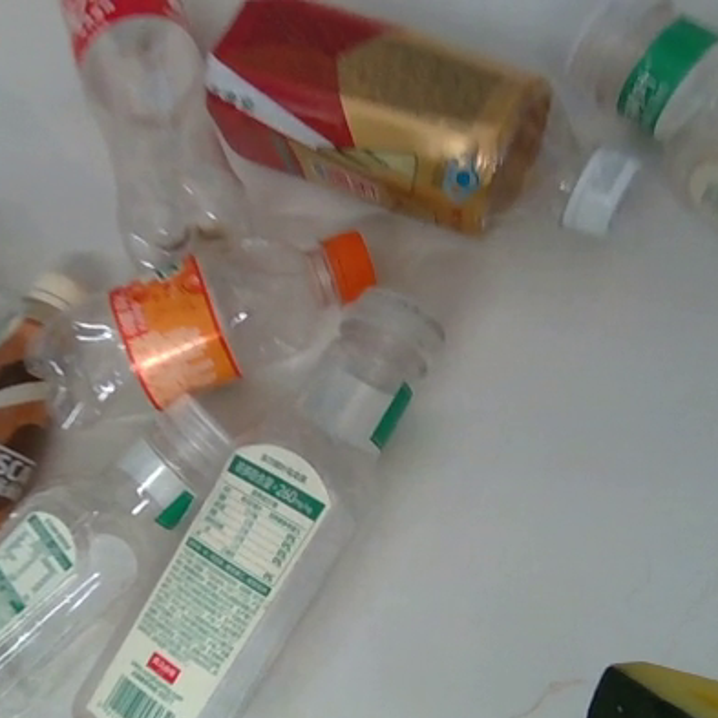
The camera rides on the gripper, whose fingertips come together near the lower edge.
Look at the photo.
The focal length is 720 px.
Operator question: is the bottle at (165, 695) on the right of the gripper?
No.
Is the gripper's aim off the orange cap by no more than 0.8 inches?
No.
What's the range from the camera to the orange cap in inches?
Approximately 12.2 inches.
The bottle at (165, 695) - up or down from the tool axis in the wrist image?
Down.
